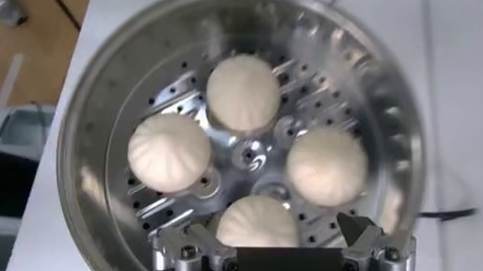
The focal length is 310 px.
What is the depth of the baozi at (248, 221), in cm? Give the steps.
Actual span ≈ 6.8 cm
Edge pixels: (218, 221), (296, 221)
Span in the image = 296 − 218 = 78 px
Depth = focal length × actual span / span in the image = 310 × 6.8 / 78 = 27.0 cm
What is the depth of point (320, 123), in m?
0.330
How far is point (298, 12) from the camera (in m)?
0.309
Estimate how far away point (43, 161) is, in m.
0.457
